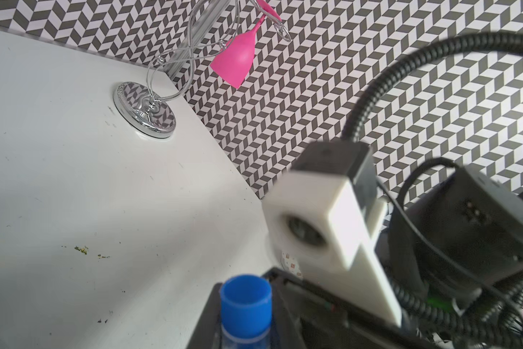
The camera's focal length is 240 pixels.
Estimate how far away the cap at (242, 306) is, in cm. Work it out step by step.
True size ≈ 1.5 cm
Edges: (221, 306), (271, 306)
Size in the image = 271 - 221 = 50 px
Distance from the camera = focal length * true size / size in the image = 240 * 1.5 / 50 = 7.2 cm
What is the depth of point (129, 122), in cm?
52.9
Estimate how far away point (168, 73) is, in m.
0.84
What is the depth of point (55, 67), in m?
0.49
